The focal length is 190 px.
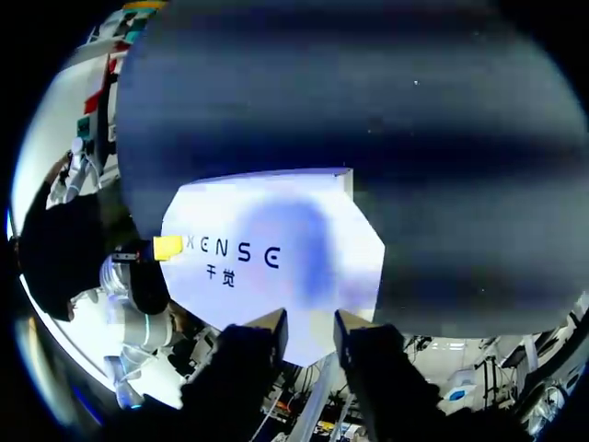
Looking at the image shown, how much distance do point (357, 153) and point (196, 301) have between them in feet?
0.740

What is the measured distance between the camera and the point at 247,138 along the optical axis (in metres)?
0.175

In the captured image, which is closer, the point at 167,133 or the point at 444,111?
the point at 444,111

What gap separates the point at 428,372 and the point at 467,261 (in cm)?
227.5

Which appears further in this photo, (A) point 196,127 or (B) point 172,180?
(B) point 172,180

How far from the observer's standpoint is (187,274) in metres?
0.194

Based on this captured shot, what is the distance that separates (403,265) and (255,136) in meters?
0.197

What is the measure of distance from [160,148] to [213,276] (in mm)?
260

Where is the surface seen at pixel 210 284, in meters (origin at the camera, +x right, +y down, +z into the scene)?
(-0.100, 0.050, 0.176)

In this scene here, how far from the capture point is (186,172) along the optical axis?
0.236m

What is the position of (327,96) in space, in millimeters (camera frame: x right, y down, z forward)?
(16, -115, 129)

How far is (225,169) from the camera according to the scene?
8.08 inches

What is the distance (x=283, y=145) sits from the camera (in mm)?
165

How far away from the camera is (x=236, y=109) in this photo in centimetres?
16.2

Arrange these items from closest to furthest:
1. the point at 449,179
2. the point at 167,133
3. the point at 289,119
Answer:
the point at 449,179
the point at 289,119
the point at 167,133

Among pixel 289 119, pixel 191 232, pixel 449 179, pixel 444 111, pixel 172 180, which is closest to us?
pixel 444 111

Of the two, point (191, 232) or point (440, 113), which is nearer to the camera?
point (440, 113)

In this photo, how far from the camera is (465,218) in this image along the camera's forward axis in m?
0.128

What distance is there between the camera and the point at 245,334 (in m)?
0.077

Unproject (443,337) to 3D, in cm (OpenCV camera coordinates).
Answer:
(19.4, 14.5, 19.6)

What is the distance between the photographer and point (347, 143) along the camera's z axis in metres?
0.144

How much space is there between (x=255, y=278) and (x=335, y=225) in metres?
0.079

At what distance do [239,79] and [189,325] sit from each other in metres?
2.693
